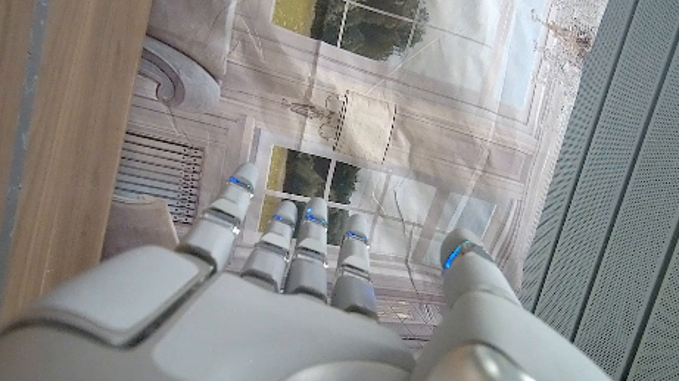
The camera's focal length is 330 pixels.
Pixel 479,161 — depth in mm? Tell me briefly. I'd estimate 708 millimeters.
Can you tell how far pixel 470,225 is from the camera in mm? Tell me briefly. The depth is 743 millimeters.
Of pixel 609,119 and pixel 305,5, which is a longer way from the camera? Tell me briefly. Pixel 609,119 is further.
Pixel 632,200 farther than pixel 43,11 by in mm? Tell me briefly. The gap is 953 millimeters.
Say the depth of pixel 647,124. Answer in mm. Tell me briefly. About 1284 millimeters.
